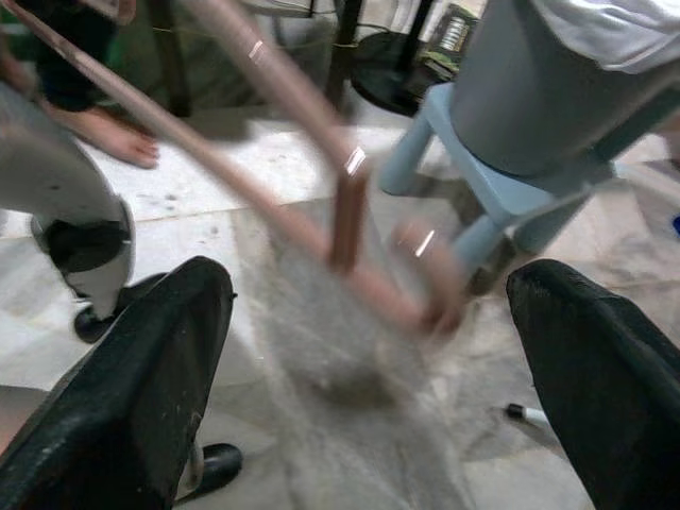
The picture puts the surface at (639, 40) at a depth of 39.3 centimeters.
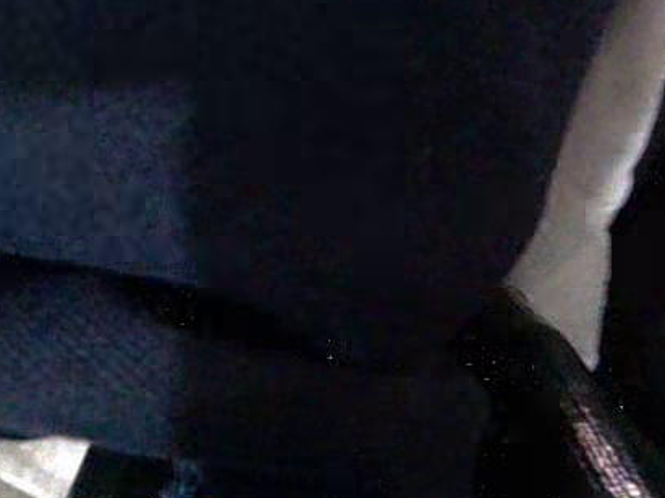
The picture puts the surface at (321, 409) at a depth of 5.3 centimeters.
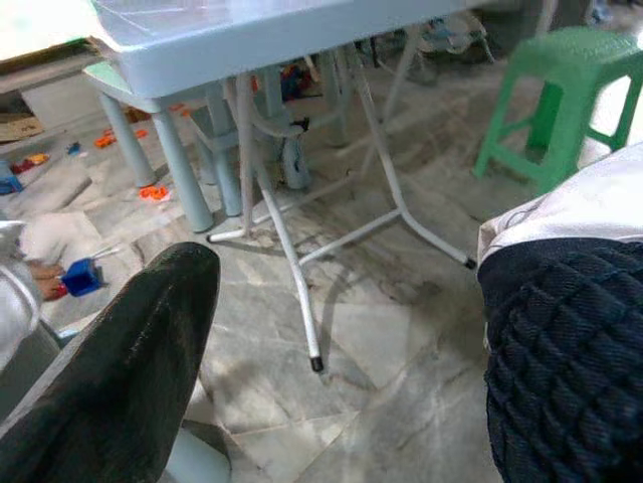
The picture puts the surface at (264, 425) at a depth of 82.8 centimeters.
